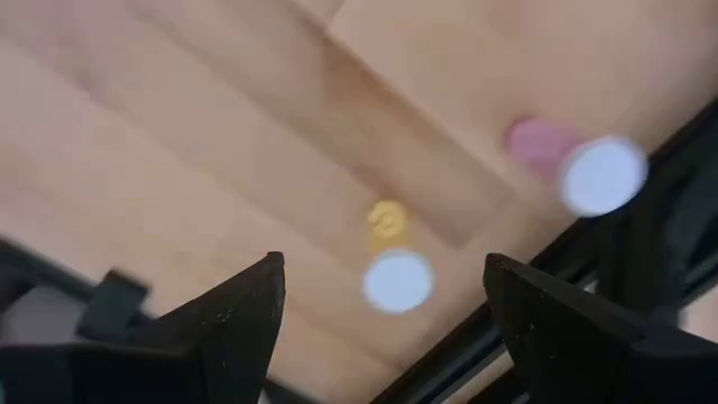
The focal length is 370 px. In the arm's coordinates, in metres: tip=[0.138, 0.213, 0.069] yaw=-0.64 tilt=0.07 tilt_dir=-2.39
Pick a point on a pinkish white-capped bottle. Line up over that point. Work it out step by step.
Pinkish white-capped bottle: at (594, 168)
Where the gripper would land: (380, 168)
Gap right in the picture ~ 0.068 m
Gap up in the picture ~ 0.023 m
Picture right, in the arm's axes = (cos(yaw), sin(yaw)) = (cos(-0.64), sin(-0.64)) = (0.802, -0.597)
Picture up, in the arm's axes = (-sin(yaw), cos(yaw)) = (0.597, 0.802)
Move = gap right * picture right + gap up * picture up = 0.068 * (0.802, -0.597) + 0.023 * (0.597, 0.802) = (0.068, -0.022) m
Goal = tip + move = (0.138, 0.213) + (0.068, -0.022) = (0.206, 0.191) m
Length of the move = sqrt(0.068**2 + (-0.022)**2) = 0.071 m
Lined up before moving (within 0.02 m)? 0.071 >= 0.02, so no
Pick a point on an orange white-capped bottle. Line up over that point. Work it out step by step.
Orange white-capped bottle: at (395, 269)
Where the gripper would land: (380, 168)
Gap right in the picture ~ 0.003 m
Gap up in the picture ~ -0.016 m
Picture right, in the arm's axes = (cos(yaw), sin(yaw)) = (cos(-0.64), sin(-0.64)) = (0.802, -0.597)
Picture up, in the arm's axes = (-sin(yaw), cos(yaw)) = (0.597, 0.802)
Move = gap right * picture right + gap up * picture up = 0.003 * (0.802, -0.597) + (-0.016) * (0.597, 0.802) = (-0.007, -0.015) m
Goal = tip + move = (0.138, 0.213) + (-0.007, -0.015) = (0.131, 0.198) m
Length of the move = sqrt((-0.007)**2 + (-0.015)**2) = 0.017 m
Lined up before moving (within 0.02 m)? 0.017 < 0.02, so yes
